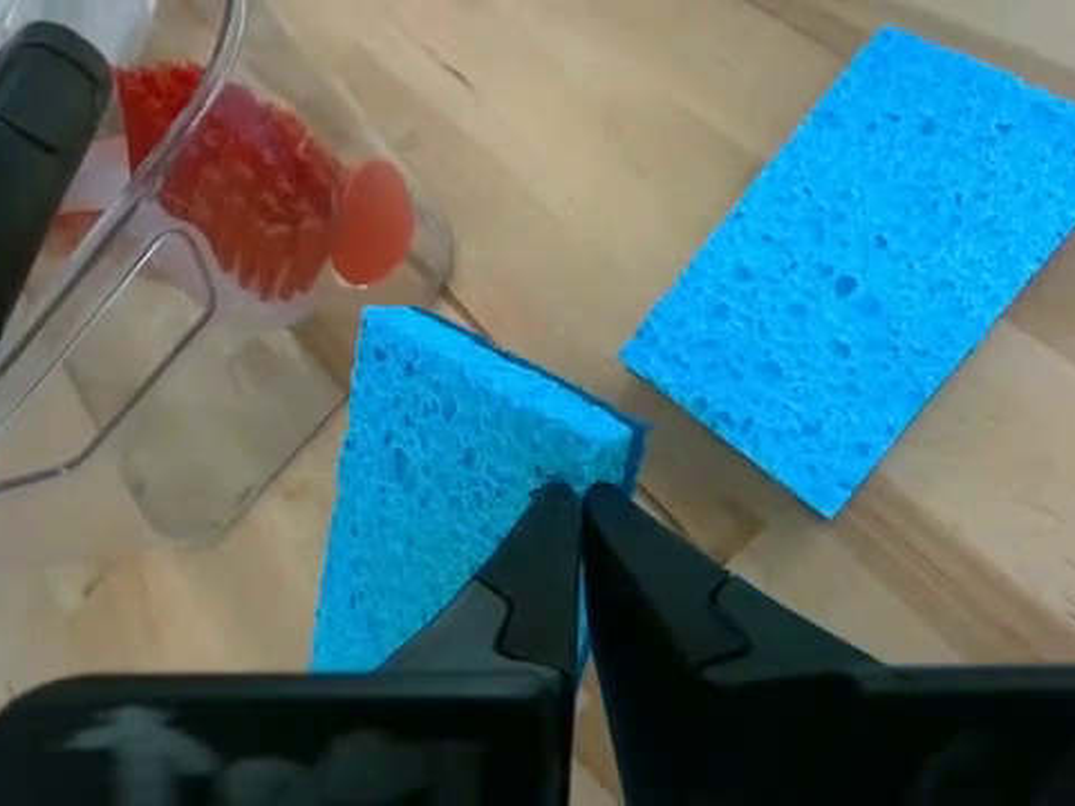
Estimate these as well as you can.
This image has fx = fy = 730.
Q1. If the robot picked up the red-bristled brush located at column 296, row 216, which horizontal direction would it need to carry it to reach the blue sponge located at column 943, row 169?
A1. right

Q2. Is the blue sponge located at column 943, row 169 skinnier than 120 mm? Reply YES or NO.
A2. YES

